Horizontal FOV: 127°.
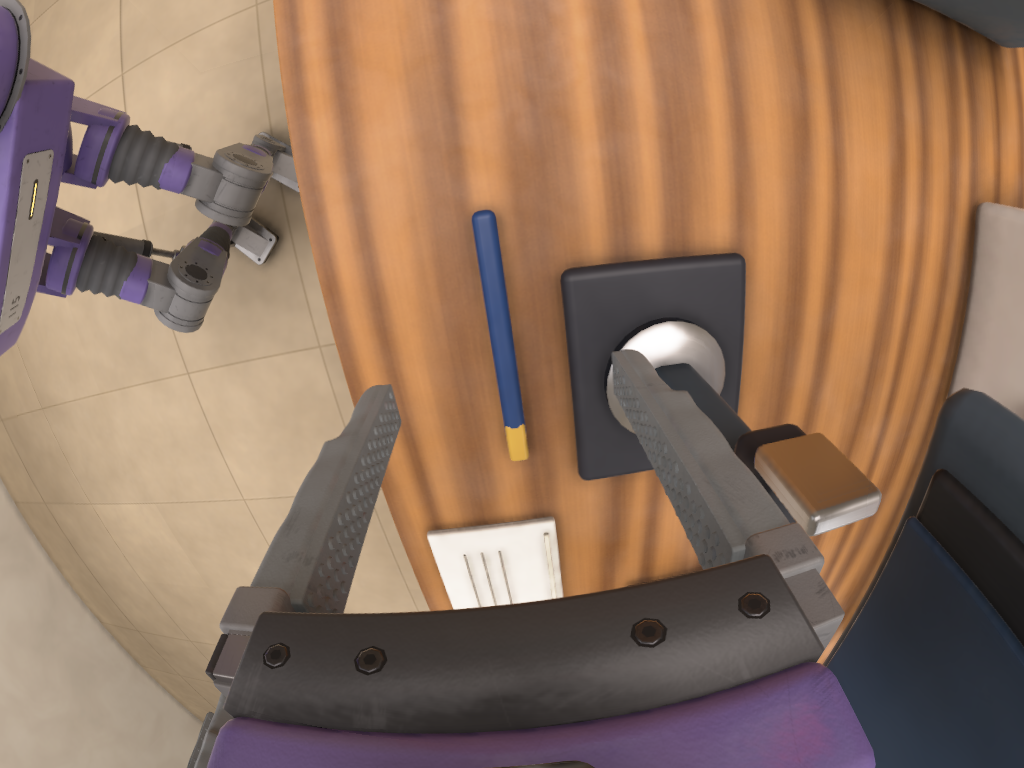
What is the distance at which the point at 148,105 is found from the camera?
77.5 cm

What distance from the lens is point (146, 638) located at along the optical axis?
172.3cm

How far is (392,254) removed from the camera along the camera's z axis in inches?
10.13

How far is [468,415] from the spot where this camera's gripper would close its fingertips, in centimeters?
14.0

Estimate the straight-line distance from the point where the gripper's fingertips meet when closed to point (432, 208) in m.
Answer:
0.135

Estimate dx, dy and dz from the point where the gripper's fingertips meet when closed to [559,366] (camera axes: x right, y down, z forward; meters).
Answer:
(0.033, -0.013, 0.123)

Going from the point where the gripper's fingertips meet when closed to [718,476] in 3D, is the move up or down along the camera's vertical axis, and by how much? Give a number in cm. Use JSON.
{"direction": "down", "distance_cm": 1.8}

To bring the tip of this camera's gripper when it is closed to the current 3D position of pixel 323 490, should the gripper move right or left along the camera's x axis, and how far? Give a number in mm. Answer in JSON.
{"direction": "left", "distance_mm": 44}

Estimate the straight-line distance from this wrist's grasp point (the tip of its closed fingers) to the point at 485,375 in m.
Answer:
0.125

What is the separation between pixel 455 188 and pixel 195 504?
5.207 ft

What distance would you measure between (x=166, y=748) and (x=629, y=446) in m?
3.711

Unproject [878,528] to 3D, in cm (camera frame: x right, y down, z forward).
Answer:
(41.6, 16.4, 38.9)

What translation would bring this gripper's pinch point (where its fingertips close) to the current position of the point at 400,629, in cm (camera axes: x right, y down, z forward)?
(-1.3, 3.3, -11.1)

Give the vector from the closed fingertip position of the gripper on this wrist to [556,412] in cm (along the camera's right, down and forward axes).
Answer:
(3.3, 1.8, 13.7)

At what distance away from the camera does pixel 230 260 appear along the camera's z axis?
0.977 m

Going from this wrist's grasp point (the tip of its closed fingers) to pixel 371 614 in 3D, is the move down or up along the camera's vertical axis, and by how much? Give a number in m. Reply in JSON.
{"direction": "down", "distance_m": 0.032}

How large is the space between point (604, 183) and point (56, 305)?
1.714 metres

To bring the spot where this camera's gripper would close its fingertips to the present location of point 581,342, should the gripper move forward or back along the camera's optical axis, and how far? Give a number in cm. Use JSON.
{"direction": "forward", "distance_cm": 10.2}

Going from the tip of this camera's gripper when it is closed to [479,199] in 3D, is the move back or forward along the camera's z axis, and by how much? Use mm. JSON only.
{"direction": "forward", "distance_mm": 78}

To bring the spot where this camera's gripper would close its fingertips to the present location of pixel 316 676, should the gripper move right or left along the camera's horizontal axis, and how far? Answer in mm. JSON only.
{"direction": "left", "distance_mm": 23}
